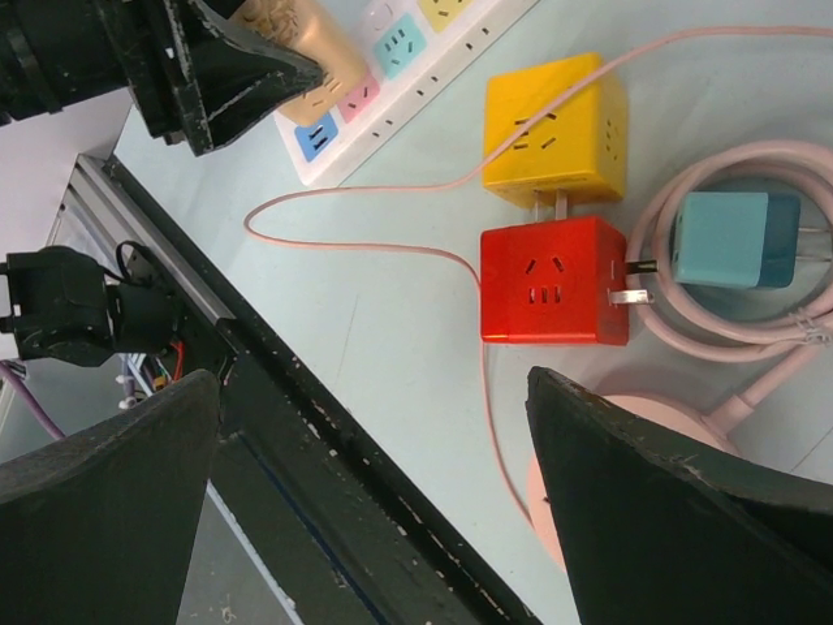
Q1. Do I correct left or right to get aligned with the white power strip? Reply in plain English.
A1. Right!

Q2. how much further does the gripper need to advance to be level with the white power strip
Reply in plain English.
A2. Roughly 0.281 metres.

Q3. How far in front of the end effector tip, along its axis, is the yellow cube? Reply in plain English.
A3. 0.144 metres or so.

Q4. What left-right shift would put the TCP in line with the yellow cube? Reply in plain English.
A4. Something like 0.092 metres right.

